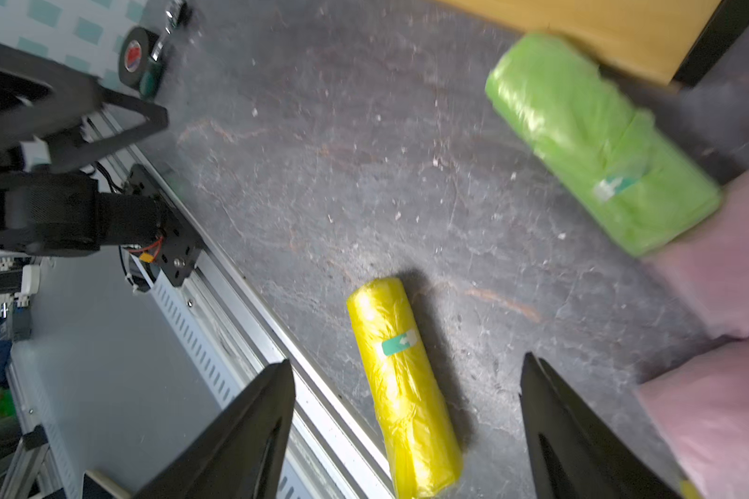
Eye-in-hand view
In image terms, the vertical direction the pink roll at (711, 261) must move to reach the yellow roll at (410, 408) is down.
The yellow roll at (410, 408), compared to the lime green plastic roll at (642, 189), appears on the left side in the image.
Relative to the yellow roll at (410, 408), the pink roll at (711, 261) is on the right in the image.
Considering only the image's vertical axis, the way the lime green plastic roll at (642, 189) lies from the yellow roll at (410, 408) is up.
